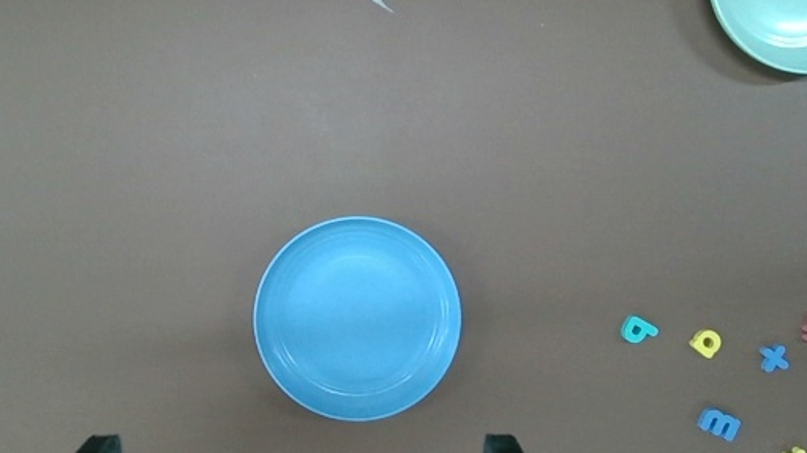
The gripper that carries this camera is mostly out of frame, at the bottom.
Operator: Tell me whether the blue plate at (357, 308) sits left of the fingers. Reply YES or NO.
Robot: NO
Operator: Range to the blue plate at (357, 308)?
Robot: 60.3cm
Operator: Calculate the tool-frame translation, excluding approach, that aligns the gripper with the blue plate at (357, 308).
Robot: 2.4cm to the right, 6.6cm down
